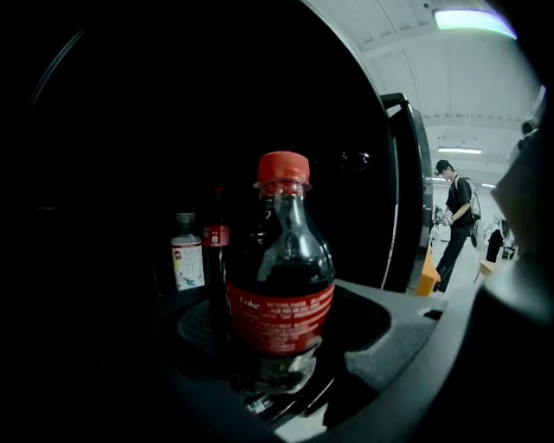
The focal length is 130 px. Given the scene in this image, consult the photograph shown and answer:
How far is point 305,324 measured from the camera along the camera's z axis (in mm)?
48

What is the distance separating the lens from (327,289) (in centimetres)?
5.3

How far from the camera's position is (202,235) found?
9.70 inches

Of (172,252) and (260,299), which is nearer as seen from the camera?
(260,299)

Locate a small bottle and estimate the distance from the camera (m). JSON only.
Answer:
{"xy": [187, 259], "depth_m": 0.220}

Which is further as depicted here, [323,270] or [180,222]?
[180,222]

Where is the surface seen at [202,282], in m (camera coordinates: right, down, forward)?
(-0.164, 0.136, 0.248)

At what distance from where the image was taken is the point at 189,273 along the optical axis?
22.1cm

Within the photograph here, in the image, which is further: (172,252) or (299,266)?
(172,252)

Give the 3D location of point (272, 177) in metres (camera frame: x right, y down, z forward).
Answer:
(-0.002, -0.021, 0.064)

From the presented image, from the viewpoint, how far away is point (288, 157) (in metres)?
0.06

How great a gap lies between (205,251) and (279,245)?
0.845 ft

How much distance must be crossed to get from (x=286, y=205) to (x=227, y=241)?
0.774ft

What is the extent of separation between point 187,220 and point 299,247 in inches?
10.20

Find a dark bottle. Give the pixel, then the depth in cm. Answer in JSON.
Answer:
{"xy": [216, 239], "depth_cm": 24.7}

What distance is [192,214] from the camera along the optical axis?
0.781 feet

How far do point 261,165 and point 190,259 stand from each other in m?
0.25

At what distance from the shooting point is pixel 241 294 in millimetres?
50

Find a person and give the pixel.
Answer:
(454, 220)

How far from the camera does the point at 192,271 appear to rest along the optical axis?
0.23 metres
